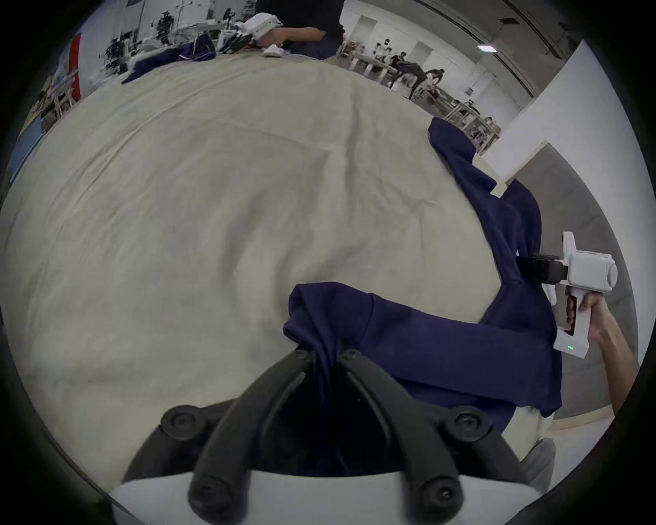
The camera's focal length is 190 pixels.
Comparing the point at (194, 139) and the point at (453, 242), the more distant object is the point at (453, 242).
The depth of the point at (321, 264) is 0.125 m.
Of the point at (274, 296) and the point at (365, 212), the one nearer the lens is the point at (274, 296).
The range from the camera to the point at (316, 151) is 0.171 m.
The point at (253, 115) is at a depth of 0.170 m.
